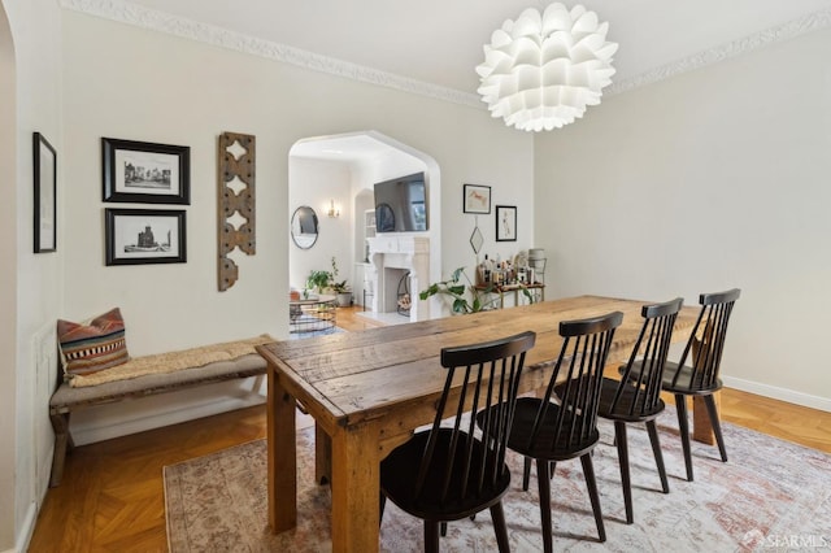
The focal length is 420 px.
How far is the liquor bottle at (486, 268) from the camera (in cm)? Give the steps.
Edge pixels: (485, 253), (489, 283)
True size ≈ 32.7 cm
Size in pixels = √((489 − 485)² + (283 − 253)²) = 30 px
Depth = focal length × true size ÷ size in pixels = 420 × 32.7 ÷ 30 = 457.8 cm
